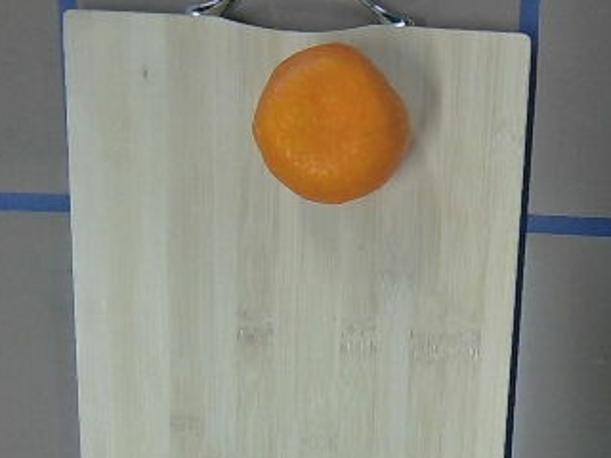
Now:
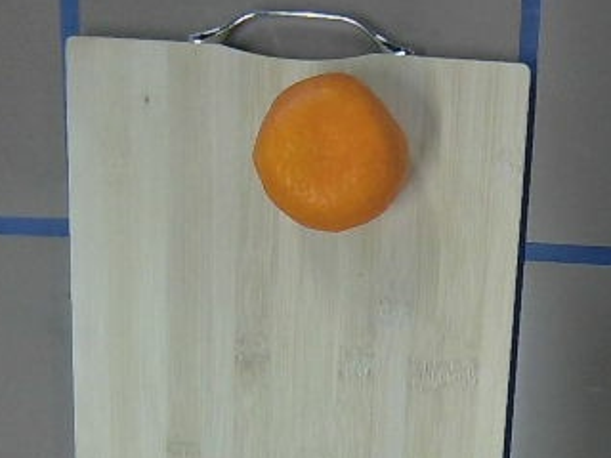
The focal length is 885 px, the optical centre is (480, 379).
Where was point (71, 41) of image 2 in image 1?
[68, 14]
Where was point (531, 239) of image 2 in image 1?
[533, 211]
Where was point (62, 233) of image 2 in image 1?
[62, 209]
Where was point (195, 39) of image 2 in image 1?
[193, 11]
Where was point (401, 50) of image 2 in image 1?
[401, 21]
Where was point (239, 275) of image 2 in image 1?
[241, 249]
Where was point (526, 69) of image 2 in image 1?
[526, 39]
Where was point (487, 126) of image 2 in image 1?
[488, 97]
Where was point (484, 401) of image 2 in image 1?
[486, 374]
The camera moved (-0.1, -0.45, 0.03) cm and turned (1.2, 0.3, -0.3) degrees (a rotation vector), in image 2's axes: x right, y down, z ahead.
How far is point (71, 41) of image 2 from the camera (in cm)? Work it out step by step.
Same point in image 1: (68, 14)
Lens distortion: small
Without the rotation = (68, 14) rotated by (-1.2, -0.3, 0.3) degrees = (68, 33)
Disparity in y = 33 - 41 = -8 px, too small to triangulate
Estimated depth ≈ 46.1 cm
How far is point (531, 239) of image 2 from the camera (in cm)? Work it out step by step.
Same point in image 1: (533, 211)
Lens distortion: small
Without the rotation = (533, 211) rotated by (-1.2, -0.3, 0.3) degrees = (529, 230)
Disparity in y = 230 - 239 = -9 px, too small to triangulate
Estimated depth ≈ 47.9 cm
